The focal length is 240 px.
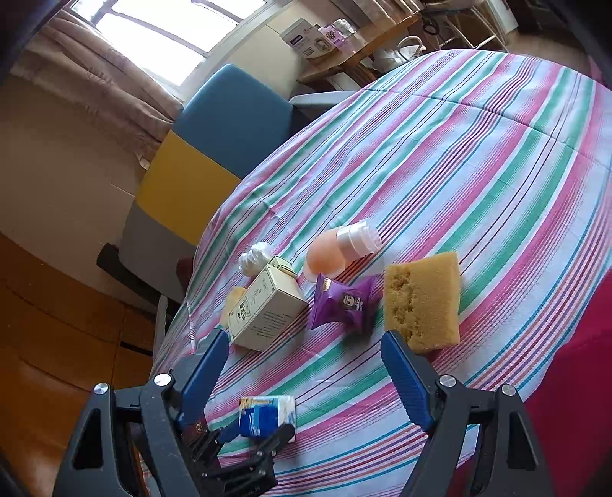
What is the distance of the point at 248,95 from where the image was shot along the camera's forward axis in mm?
730

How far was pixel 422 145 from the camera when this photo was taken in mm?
239

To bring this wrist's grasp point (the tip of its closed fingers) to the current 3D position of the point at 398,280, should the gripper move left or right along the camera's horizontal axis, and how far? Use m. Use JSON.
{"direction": "right", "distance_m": 0.070}

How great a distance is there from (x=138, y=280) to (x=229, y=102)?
1053 mm

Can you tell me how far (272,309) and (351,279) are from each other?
9.4cm

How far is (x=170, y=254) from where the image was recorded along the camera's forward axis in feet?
3.303

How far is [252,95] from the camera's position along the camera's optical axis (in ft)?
2.398

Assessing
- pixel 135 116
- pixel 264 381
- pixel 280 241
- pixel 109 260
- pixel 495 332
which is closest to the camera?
pixel 495 332

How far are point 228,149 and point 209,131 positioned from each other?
11.9 cm

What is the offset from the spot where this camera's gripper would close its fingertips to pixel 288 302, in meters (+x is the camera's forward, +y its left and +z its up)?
(0.136, 0.019, -0.003)

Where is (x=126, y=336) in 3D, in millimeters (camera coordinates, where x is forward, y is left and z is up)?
(1177, 1176, -457)

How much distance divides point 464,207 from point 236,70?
0.988m

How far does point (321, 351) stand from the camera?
0.234 m

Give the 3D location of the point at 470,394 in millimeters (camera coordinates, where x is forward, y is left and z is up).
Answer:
(61, -61, -47)

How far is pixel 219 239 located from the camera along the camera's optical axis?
0.489 metres

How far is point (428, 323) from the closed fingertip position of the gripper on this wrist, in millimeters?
82

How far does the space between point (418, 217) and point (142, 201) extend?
1111 millimetres

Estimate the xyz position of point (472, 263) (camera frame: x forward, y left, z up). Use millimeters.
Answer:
(156, -136, 3)

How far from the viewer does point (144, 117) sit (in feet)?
2.340

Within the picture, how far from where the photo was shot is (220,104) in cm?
73.1

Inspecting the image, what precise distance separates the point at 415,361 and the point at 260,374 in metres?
0.248

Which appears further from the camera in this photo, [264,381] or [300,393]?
[264,381]

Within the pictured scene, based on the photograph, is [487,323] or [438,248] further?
[438,248]

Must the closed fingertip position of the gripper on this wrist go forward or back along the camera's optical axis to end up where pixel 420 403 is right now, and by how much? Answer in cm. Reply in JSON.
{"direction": "back", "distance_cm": 6.3}

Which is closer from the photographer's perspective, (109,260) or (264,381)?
(264,381)

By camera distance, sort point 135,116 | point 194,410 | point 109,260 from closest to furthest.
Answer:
point 194,410, point 135,116, point 109,260

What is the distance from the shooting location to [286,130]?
819 millimetres
